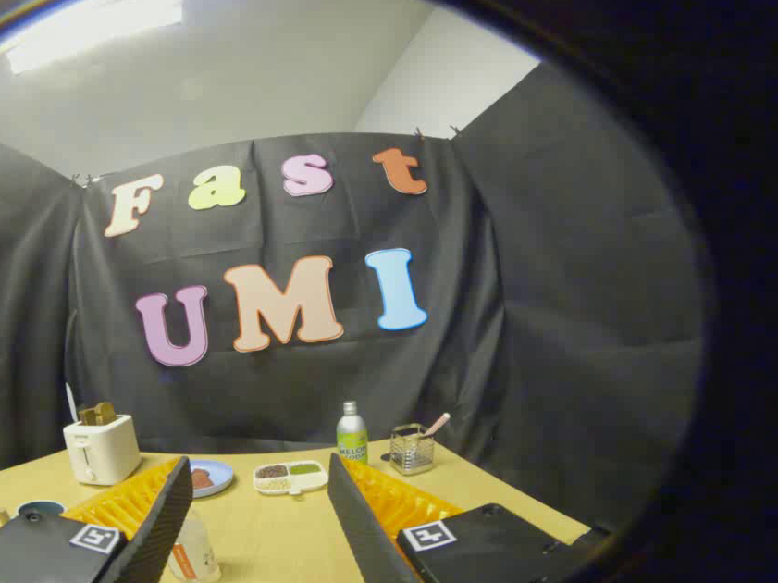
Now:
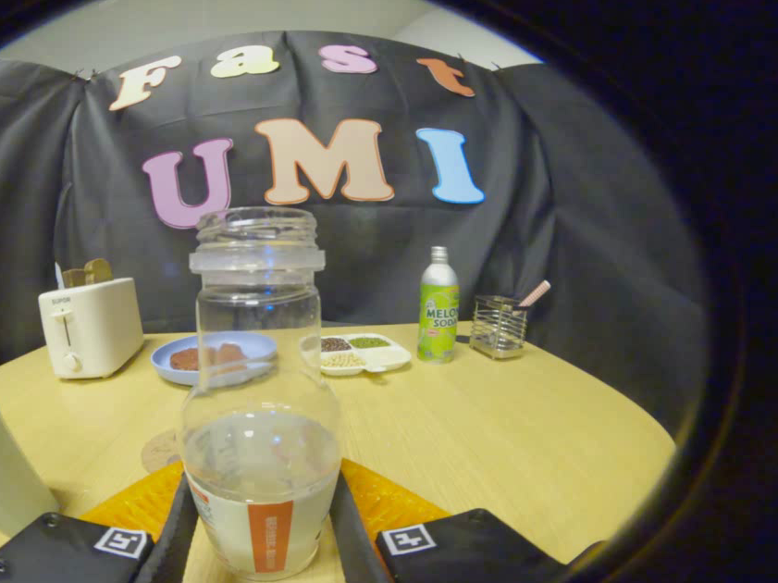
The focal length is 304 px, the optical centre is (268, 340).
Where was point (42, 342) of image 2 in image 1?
[61, 452]
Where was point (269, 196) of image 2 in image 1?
[237, 344]
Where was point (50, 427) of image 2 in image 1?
hidden
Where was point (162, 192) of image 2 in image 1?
[153, 332]
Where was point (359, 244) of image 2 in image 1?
[313, 380]
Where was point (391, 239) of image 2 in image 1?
[341, 371]
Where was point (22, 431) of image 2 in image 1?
hidden
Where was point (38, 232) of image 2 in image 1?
[51, 353]
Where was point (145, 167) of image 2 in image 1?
[138, 305]
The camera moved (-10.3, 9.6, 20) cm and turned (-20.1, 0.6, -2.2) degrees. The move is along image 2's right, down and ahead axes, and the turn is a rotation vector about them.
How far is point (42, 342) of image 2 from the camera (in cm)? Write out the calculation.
Match in image 1: (61, 452)
Lens distortion: too large to triangulate
Estimated depth: about 77.8 cm
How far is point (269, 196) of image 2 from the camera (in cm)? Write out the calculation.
Match in image 1: (237, 344)
Lens distortion: too large to triangulate
Estimated depth: about 71.7 cm
